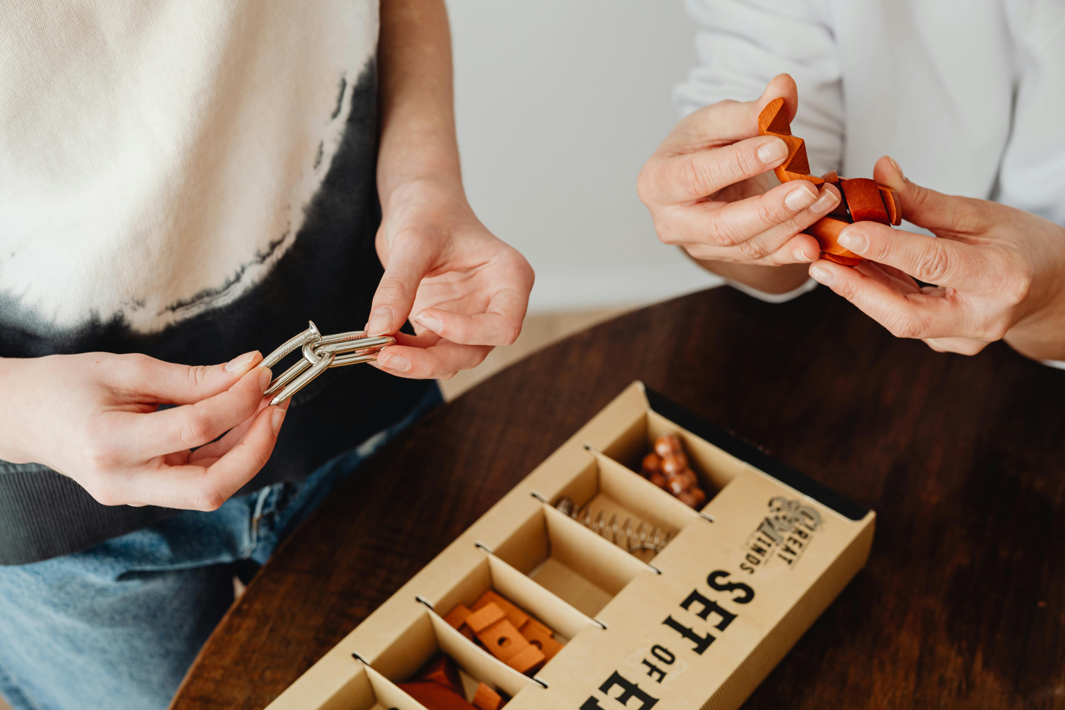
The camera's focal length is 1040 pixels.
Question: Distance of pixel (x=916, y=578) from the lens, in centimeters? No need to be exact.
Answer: 49 centimeters

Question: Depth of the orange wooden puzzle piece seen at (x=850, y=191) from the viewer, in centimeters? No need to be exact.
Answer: 45 centimeters

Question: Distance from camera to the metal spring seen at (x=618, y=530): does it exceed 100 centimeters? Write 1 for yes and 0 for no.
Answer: 0

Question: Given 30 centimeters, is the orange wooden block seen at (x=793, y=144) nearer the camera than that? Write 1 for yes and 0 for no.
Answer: 0

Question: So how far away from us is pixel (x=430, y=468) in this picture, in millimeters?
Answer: 541 millimeters

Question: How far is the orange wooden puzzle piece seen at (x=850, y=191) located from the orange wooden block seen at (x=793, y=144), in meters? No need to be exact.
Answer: 0.03 meters

